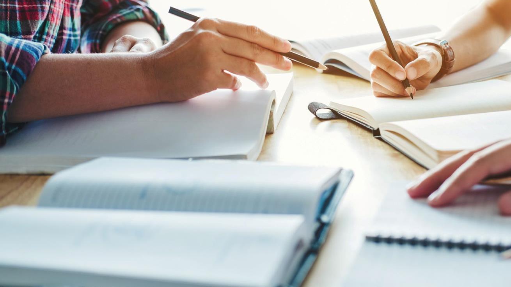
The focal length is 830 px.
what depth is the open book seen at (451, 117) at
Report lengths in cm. 77.9 centimetres.
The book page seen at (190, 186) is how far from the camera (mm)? 607 millimetres.
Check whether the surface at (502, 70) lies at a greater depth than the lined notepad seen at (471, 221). Yep.
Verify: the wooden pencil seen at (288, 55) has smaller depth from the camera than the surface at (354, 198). Nope.
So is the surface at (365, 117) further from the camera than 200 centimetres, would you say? Nope.
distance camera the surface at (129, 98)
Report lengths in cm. 81.8 centimetres.
